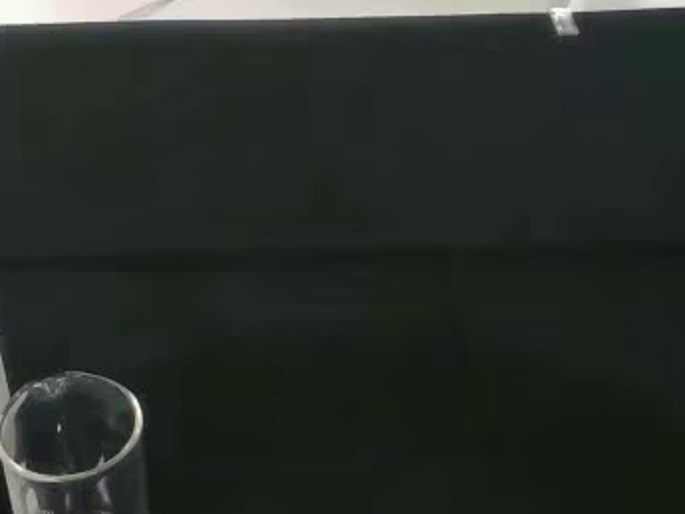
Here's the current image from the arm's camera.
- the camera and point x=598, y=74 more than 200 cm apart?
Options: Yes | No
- No
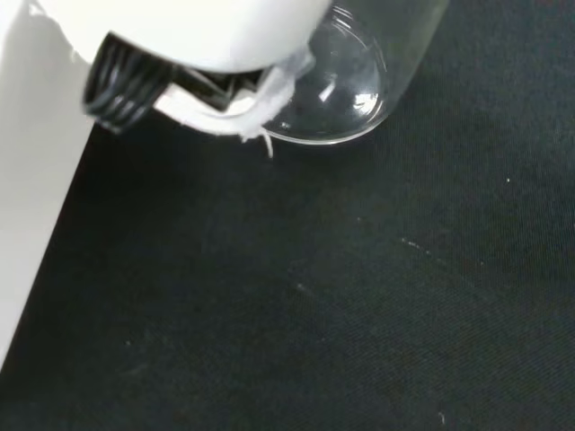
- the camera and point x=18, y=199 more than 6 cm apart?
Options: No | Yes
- Yes
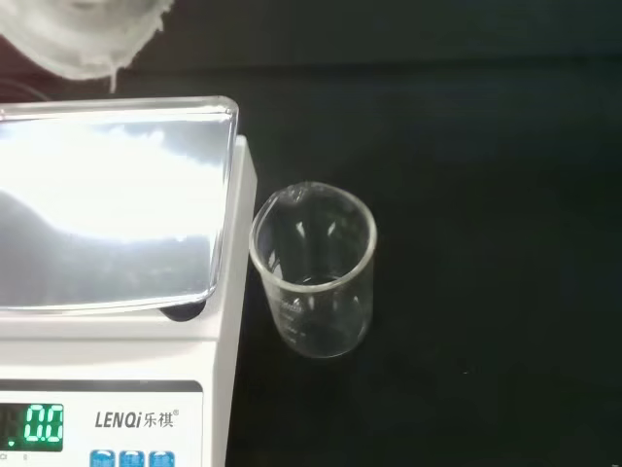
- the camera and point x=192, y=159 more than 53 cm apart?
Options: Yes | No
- No
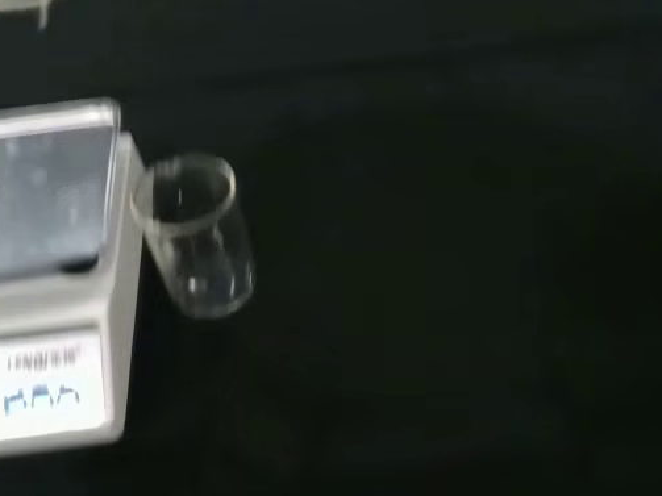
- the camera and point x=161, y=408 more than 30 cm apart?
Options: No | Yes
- Yes
